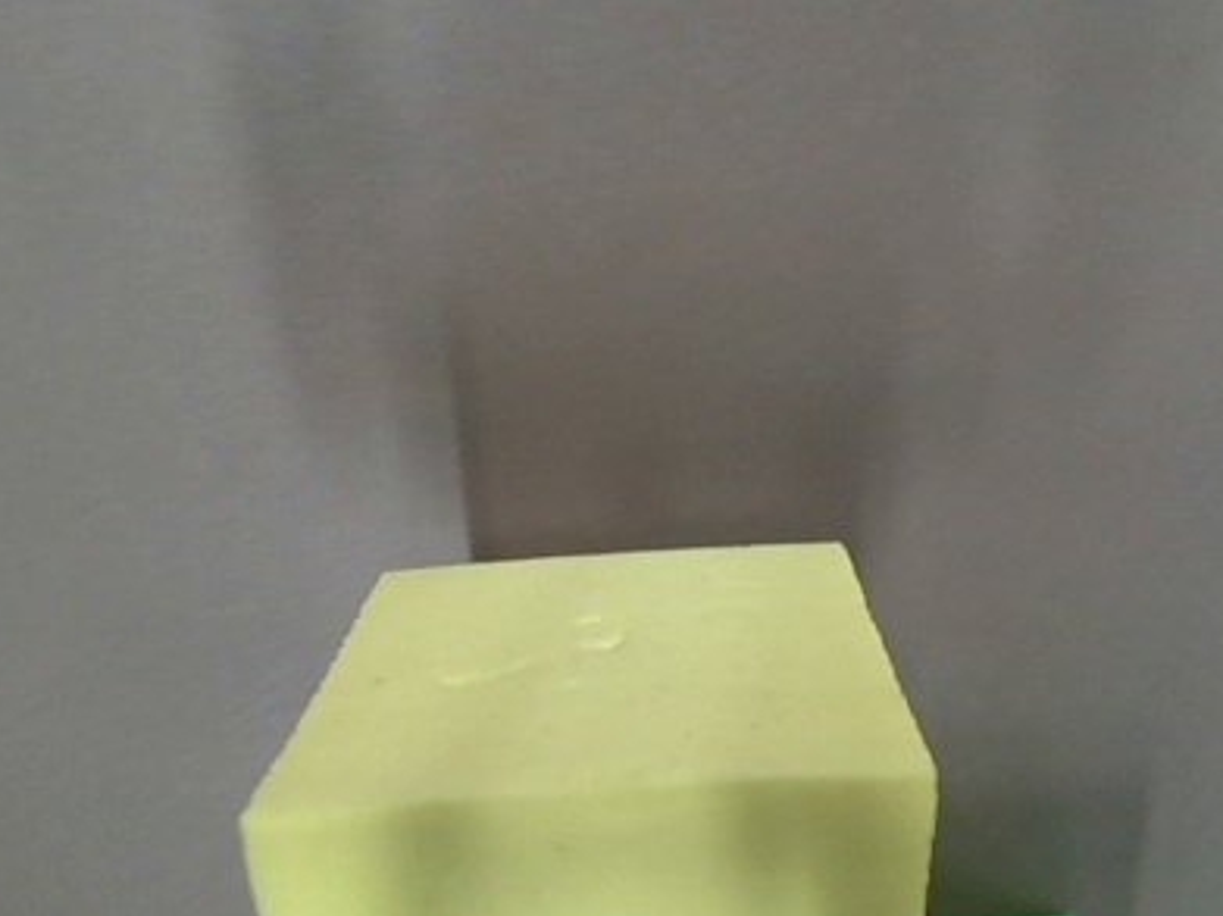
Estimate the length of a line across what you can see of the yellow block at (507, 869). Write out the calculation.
Real span ≈ 5.9 cm
Opposite edges: (251, 869), (927, 869)
Apparent span = 927 - 251 = 676 px
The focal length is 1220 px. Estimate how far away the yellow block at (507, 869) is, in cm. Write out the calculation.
Distance = focal length * real span / apparent span = 1220 * 5.9 / 676 = 10.6 cm
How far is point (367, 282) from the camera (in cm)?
18.6
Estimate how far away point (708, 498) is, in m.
0.200
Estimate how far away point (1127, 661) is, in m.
0.215
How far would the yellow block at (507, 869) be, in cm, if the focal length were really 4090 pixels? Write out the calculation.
Distance = focal length * real span / apparent span = 4090 * 5.9 / 676 = 35.7 cm
